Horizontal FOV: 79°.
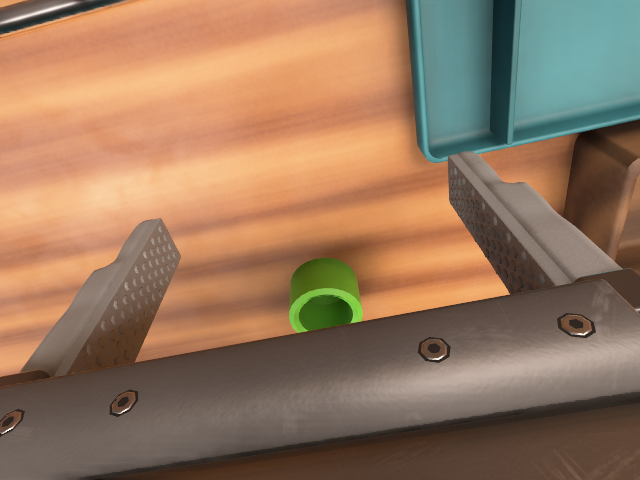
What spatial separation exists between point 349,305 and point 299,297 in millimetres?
41

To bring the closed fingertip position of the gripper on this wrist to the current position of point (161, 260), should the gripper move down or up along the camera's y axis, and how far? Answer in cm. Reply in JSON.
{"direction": "down", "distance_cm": 2.0}

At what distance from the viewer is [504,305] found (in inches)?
2.46

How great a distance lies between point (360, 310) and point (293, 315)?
41 mm

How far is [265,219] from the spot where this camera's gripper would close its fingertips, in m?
0.09

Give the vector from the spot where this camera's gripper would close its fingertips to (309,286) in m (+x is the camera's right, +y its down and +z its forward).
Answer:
(-0.001, 0.040, 0.081)

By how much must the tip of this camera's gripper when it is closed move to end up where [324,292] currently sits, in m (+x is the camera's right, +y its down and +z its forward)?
(0.008, 0.043, 0.076)

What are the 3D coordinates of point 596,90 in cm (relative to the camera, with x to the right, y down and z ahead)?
(14.0, -7.6, 19.7)

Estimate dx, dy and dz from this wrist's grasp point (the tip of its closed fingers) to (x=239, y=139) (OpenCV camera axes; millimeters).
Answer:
(-37, -42, 55)

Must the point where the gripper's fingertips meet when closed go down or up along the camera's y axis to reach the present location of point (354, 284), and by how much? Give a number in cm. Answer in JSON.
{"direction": "down", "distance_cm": 4.0}

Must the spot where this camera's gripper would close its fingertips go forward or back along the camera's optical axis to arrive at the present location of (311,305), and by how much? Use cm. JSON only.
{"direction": "forward", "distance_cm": 11.7}

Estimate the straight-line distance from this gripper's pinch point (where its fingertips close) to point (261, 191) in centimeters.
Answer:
7.9

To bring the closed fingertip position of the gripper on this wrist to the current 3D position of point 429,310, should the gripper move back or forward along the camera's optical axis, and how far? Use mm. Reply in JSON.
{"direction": "back", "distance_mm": 87}

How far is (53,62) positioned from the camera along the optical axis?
18.3 centimetres

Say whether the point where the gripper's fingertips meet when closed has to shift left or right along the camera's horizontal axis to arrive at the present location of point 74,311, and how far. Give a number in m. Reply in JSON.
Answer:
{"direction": "left", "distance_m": 0.064}

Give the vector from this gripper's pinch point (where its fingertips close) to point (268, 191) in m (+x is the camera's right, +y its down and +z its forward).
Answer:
(-0.024, -0.016, 0.073)

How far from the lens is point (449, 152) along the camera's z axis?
0.658ft

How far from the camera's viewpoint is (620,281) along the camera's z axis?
0.07m

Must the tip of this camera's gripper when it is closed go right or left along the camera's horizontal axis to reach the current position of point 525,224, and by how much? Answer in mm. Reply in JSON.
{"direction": "right", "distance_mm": 58}

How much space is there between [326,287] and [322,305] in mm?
48
